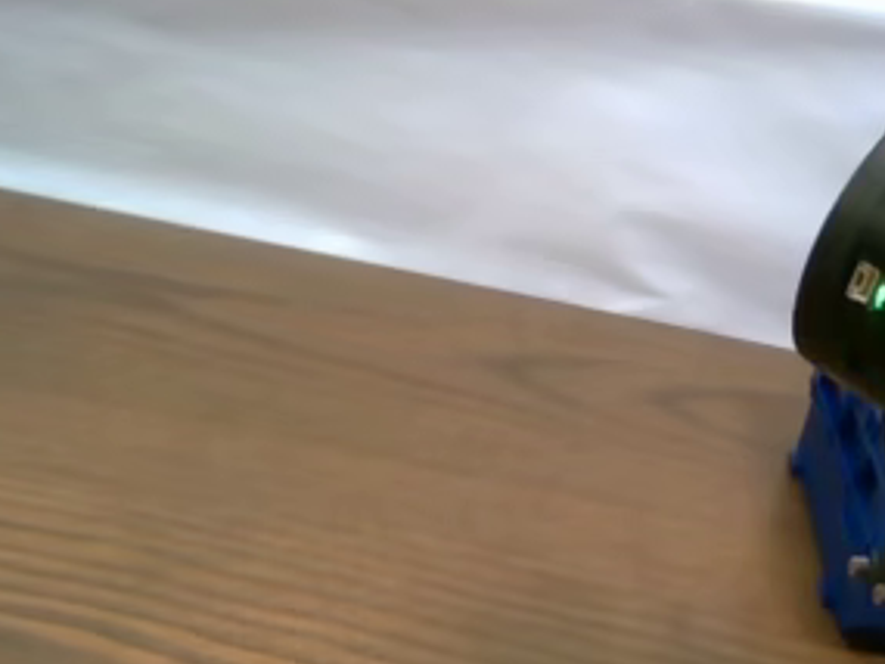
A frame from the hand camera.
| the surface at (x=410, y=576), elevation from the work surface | 0 centimeters |
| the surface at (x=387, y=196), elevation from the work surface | 4 centimeters |
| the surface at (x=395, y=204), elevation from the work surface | 4 centimeters |
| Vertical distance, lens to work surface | 24 centimeters |
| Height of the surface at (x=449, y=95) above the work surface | 11 centimeters |
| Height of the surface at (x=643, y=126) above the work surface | 11 centimeters |
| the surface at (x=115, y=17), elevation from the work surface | 11 centimeters |
